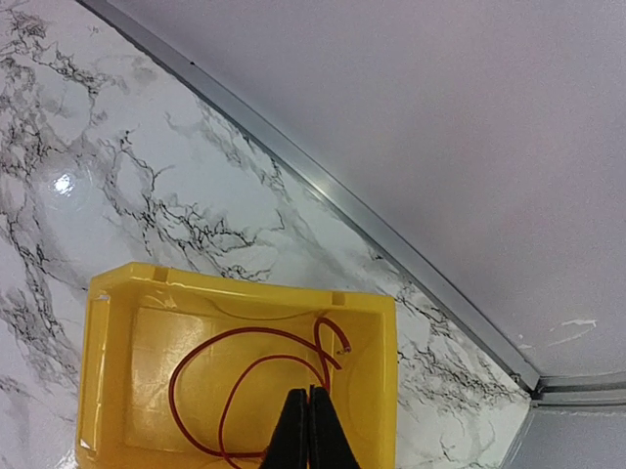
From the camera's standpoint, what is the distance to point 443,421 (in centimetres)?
23.8

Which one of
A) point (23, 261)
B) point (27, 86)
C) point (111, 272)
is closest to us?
point (111, 272)

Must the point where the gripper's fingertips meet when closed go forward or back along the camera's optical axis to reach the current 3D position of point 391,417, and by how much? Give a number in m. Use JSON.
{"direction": "forward", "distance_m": 0.059}

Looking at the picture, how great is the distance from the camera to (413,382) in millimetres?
244

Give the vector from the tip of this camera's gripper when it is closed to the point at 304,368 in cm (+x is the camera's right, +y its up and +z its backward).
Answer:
(-0.1, -4.4, -12.9)

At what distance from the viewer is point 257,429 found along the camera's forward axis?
0.20 meters

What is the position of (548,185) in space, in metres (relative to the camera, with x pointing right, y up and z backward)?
(0.149, 0.029, -0.169)

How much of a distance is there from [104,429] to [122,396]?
0.116ft

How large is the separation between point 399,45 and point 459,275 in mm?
201

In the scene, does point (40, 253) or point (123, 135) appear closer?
point (40, 253)

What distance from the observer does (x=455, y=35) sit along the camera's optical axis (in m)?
0.15

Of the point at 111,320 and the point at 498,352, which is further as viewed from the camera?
the point at 498,352

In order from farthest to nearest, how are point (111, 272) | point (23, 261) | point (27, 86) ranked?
1. point (27, 86)
2. point (23, 261)
3. point (111, 272)

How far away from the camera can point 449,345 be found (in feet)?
0.87

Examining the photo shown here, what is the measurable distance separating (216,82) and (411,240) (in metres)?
0.24

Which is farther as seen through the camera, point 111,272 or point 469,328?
point 469,328

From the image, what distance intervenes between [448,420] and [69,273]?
0.32 m

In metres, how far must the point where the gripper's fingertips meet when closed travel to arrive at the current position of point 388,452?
0.09

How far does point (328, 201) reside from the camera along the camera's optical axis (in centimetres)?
28.3

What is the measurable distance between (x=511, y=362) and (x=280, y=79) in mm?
352

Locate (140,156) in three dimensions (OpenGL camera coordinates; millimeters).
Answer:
(-134, 61, -249)

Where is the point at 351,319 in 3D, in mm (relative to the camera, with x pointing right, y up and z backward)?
(25, -47, -175)

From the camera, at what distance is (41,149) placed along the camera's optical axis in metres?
0.23

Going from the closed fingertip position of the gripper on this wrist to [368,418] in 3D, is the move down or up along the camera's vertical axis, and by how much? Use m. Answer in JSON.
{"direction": "down", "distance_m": 0.049}

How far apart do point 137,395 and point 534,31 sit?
0.31 meters

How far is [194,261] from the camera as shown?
233mm

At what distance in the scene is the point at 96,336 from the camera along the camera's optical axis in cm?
16.4
